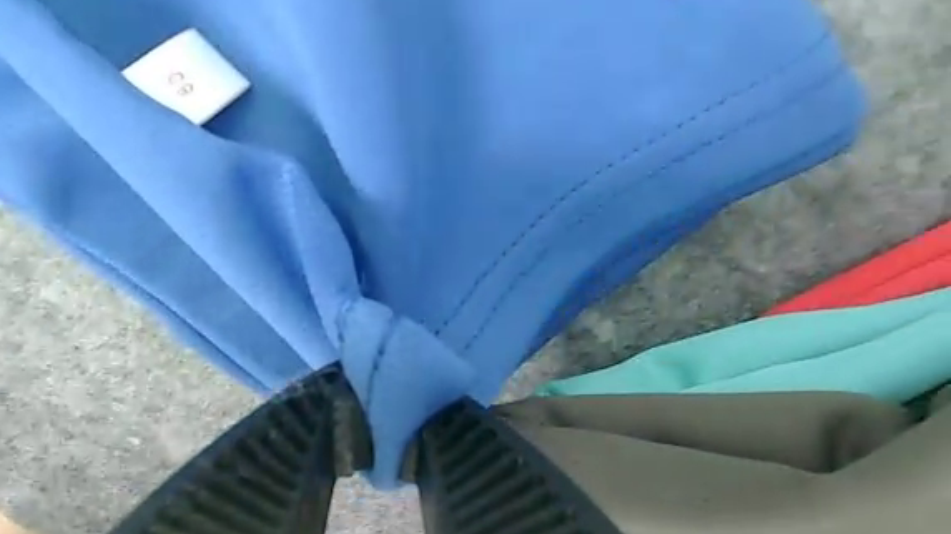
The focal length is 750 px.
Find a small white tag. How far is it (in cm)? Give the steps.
Location: (187, 74)
Endpoints: (161, 103), (215, 49)
Apparent size = sqrt((215 - 161)**2 + (103 - 49)**2) = 76 px
Actual size ~ 1.4 cm
Depth = focal length * actual size / apparent size = 750 * 1.4 / 76 = 13.8 cm
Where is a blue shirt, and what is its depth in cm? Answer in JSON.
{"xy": [438, 108], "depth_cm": 14.3}
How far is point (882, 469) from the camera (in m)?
0.124
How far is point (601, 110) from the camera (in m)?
0.144
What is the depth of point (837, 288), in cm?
16.6
